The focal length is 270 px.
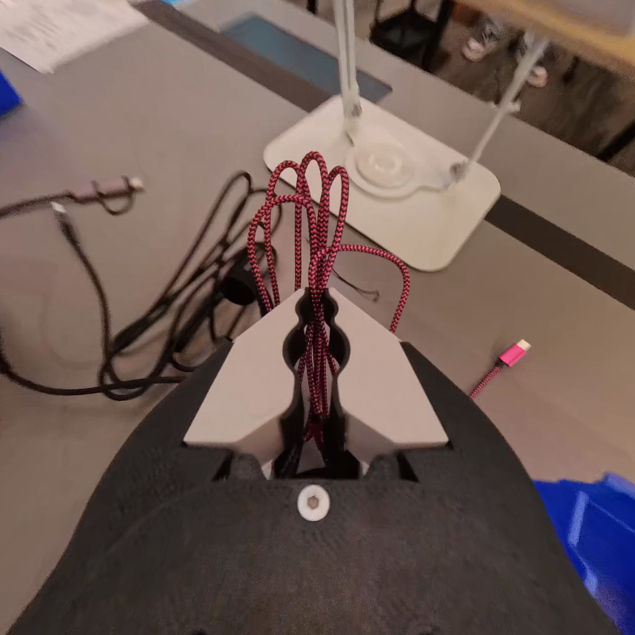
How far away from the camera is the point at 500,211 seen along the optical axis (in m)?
0.288

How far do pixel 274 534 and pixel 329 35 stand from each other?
0.569m

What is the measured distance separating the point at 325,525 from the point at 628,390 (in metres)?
0.310

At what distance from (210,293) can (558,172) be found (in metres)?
0.411

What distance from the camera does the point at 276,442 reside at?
0.231 ft

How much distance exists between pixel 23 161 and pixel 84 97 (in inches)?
4.26

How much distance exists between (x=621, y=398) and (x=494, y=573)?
0.283 meters

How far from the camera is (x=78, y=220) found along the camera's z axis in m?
0.249

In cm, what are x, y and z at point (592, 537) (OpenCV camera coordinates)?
(15.4, 12.3, 15.2)

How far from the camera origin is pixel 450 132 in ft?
1.086

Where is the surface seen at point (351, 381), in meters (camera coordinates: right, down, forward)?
(0.010, 0.019, 0.079)

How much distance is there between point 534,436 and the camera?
8.04 inches

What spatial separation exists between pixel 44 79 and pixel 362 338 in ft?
1.628

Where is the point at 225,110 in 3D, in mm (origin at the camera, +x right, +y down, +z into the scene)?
(-109, -245, 318)

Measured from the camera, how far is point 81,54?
0.337 metres

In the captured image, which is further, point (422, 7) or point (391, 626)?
point (422, 7)

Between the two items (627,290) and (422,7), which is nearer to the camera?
(627,290)

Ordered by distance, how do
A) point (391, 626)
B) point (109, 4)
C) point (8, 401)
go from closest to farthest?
point (391, 626) < point (8, 401) < point (109, 4)

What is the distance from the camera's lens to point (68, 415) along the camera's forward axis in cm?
18.9

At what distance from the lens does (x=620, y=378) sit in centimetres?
22.6

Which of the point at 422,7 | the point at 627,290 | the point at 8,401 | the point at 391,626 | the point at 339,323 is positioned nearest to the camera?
the point at 391,626

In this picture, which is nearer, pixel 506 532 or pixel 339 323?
pixel 506 532

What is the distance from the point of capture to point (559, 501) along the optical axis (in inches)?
4.60
